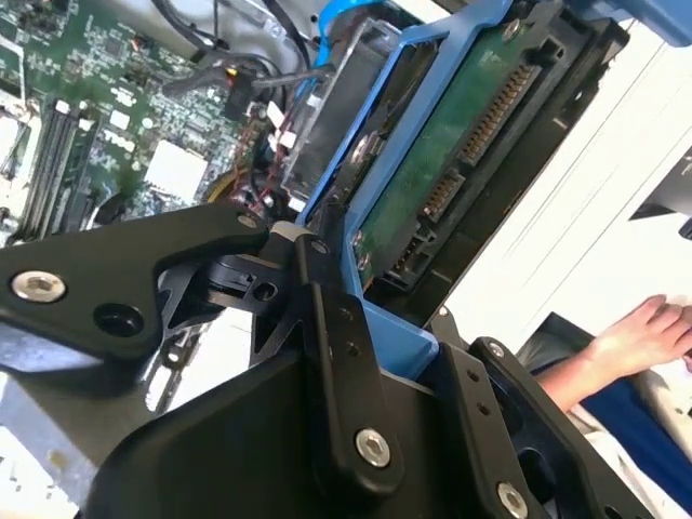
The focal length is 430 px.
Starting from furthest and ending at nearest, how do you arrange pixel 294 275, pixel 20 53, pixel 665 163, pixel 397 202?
1. pixel 665 163
2. pixel 20 53
3. pixel 397 202
4. pixel 294 275

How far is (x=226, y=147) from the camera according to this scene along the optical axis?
40.8 cm

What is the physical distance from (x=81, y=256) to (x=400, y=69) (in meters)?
0.146

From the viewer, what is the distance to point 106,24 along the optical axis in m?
0.363

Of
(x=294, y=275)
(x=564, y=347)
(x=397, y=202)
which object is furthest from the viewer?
(x=564, y=347)

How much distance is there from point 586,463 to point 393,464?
0.051 m

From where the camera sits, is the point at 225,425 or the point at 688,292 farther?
the point at 688,292

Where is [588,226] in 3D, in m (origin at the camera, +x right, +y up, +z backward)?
(0.298, 0.038, -0.518)

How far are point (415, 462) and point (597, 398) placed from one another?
35.83 inches

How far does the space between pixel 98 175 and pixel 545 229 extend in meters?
0.491

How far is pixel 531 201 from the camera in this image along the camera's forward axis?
49.2cm

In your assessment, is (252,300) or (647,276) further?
(647,276)

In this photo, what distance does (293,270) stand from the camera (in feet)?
0.359

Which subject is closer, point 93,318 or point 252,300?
point 93,318

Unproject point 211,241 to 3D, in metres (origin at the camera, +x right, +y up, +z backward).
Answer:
(-0.030, 0.004, -0.096)

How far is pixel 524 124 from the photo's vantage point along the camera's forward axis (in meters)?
0.108

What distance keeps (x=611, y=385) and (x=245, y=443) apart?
3.272ft

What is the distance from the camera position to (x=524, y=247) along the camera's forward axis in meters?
0.520

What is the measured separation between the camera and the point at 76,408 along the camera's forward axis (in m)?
0.063

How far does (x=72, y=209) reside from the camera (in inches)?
16.48

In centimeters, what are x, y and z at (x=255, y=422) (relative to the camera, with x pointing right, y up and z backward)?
(-1.4, -2.6, -6.8)

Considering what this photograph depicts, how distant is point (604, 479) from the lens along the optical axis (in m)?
0.087

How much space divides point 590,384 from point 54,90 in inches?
34.87
